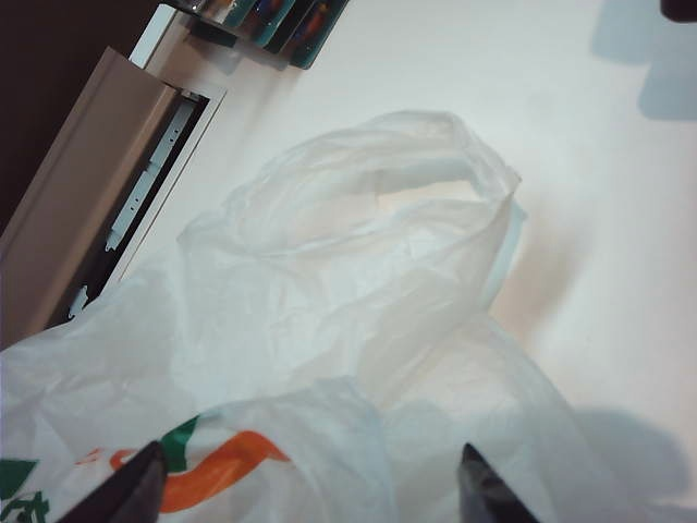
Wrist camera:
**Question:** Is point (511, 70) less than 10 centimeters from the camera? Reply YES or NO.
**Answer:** NO.

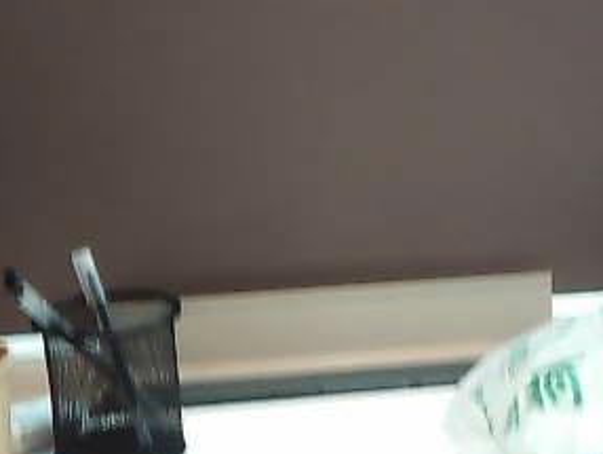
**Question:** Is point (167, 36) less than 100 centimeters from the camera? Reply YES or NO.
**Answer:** YES.

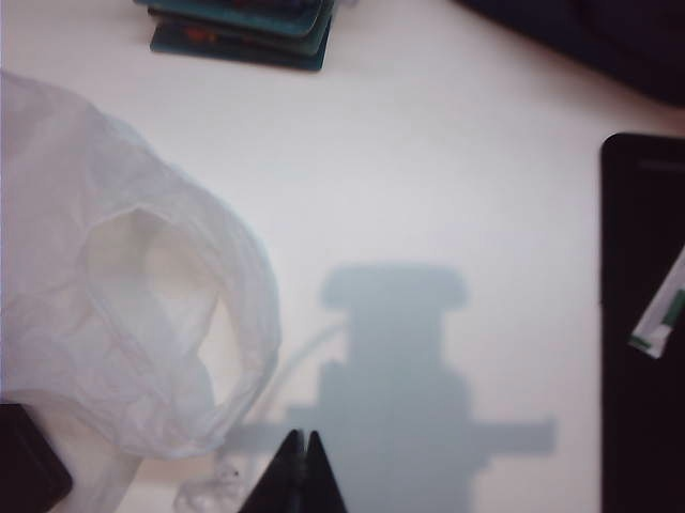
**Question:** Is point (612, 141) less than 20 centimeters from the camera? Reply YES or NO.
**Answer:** NO.

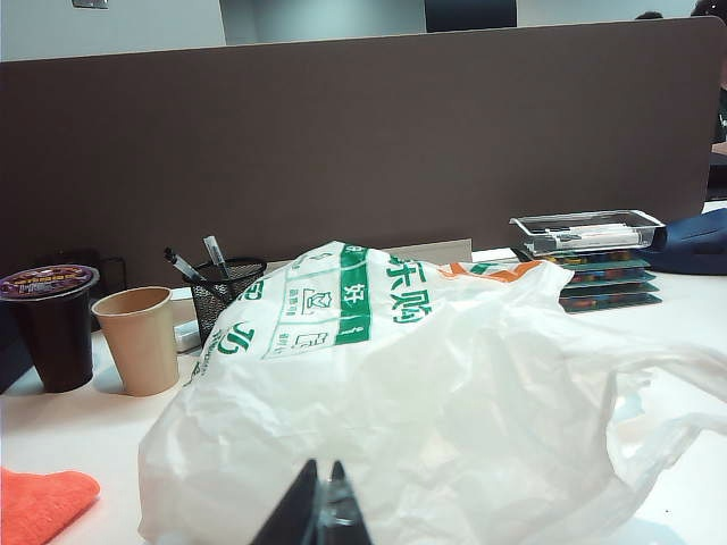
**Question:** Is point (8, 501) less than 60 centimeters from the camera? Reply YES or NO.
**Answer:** YES.

